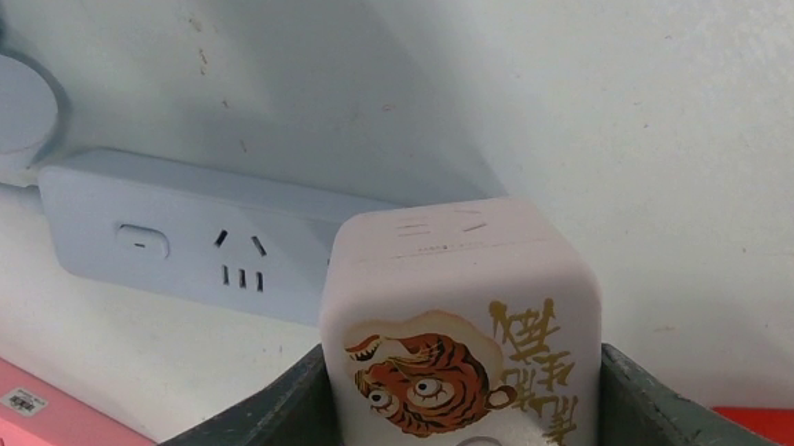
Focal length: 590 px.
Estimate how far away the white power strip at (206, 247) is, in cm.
21.2
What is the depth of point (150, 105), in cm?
21.1
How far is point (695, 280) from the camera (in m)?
0.21
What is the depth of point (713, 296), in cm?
21.4
